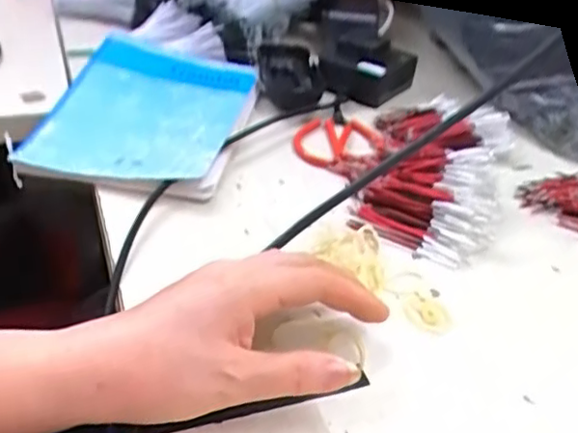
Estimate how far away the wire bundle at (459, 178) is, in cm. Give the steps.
Endpoints: (490, 106), (441, 265)
Real size: about 13.1 cm
Size in pixels = sqrt((490 - 441)^2 + (265 - 106)^2) = 166 px
Focal length: about 630 px
Distance = focal length * real size / size in pixels = 630 * 13.1 / 166 = 49.7 cm
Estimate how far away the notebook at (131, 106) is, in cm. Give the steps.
Endpoints: (8, 149), (220, 147)
Real size: about 18.4 cm
Size in pixels = sqrt((220 - 8)^2 + (149 - 147)^2) = 212 px
Distance = focal length * real size / size in pixels = 630 * 18.4 / 212 = 54.7 cm
